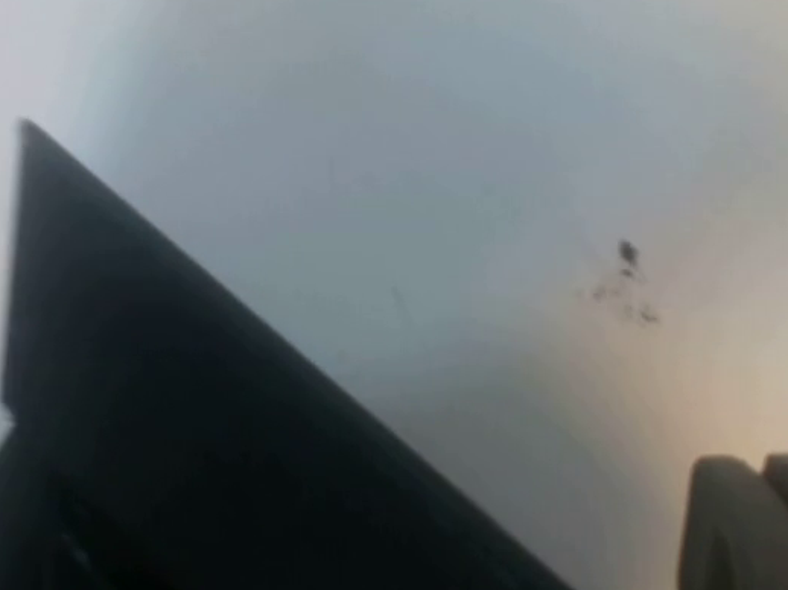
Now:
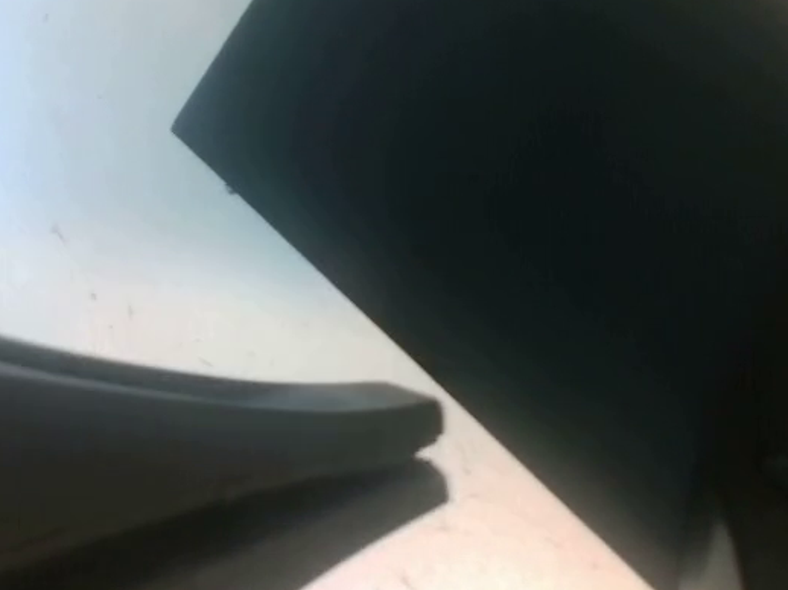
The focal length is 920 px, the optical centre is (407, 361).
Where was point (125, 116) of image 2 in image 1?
out of view
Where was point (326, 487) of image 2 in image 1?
out of view
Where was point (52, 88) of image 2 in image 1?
out of view
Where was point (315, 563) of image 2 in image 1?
out of view
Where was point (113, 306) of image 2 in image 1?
out of view
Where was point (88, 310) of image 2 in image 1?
out of view
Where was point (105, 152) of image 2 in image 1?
out of view
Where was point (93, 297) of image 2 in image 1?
out of view
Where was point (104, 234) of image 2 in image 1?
out of view
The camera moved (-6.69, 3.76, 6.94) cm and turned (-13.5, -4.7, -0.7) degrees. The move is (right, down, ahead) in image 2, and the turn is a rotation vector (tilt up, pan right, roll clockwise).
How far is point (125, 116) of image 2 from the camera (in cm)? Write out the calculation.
In image 1: out of view, so can't triangulate
Depth by eye: about 19.0 cm
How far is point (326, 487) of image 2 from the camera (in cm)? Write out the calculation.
In image 1: out of view, so can't triangulate
Depth by eye: about 13.3 cm
